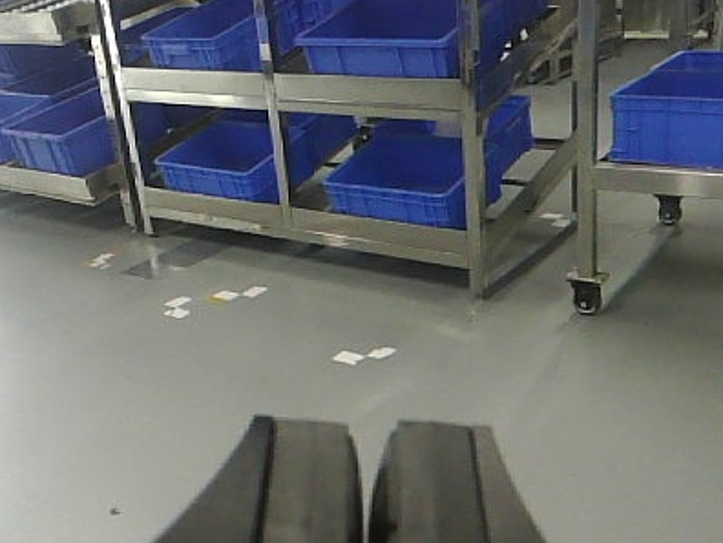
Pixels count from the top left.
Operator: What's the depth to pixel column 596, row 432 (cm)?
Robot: 169 cm
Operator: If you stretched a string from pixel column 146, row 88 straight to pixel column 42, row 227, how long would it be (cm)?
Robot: 75 cm
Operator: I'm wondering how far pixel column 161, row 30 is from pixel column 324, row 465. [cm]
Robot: 273 cm
